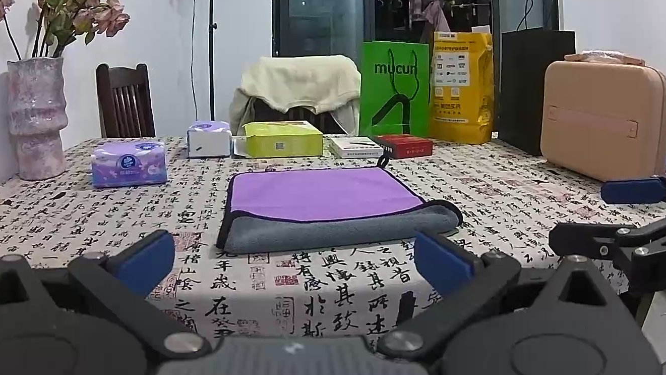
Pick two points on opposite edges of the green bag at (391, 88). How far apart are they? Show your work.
Physical size ≈ 18.5 cm
Endpoints: (361, 88), (429, 89)
Size in pixels = √((429 − 361)² + (89 − 88)²) = 68 px
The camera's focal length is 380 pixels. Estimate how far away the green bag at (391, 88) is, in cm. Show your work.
Depth = focal length × physical size / size in pixels = 380 × 18.5 / 68 = 103.4 cm
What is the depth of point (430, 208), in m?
0.46
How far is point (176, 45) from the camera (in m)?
2.03
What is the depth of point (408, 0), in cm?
334.1
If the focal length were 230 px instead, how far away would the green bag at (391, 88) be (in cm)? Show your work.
Depth = focal length × physical size / size in pixels = 230 × 18.5 / 68 = 62.6 cm
